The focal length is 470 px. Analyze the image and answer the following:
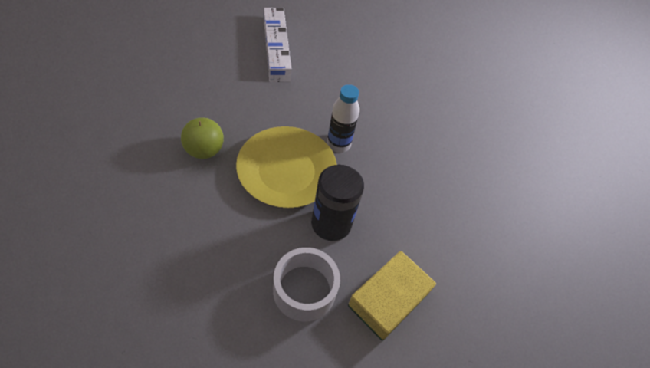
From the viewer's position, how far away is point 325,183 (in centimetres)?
65.6

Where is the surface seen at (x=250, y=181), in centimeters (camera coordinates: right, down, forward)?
(-12.4, -0.4, 77.4)

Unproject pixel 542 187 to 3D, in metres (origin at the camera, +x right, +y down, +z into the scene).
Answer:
(0.396, 0.006, 0.852)

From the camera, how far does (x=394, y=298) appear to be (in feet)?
2.162

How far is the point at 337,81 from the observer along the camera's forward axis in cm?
94.9

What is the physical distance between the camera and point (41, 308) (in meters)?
0.637

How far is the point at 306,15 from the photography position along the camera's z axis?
3.473 ft

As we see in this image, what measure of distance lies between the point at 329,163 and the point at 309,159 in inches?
1.60

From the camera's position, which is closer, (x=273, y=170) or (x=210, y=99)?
(x=273, y=170)

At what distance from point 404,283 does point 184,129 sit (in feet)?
1.398

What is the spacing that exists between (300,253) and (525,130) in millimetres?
544

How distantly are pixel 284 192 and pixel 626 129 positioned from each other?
723 mm

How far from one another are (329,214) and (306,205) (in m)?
0.106

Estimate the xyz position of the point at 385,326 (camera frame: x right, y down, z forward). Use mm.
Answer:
(83, 193, 636)

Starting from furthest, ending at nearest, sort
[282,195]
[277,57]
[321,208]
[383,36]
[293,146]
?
[383,36] > [277,57] > [293,146] > [282,195] > [321,208]

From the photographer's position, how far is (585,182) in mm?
871

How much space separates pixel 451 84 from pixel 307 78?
0.303 metres

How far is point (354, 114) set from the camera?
77.2 cm

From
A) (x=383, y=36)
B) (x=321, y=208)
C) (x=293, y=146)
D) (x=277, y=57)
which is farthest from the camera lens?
(x=383, y=36)

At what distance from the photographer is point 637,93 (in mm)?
1033

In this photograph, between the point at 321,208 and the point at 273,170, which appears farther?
the point at 273,170

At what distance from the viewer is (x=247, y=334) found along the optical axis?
2.124 ft
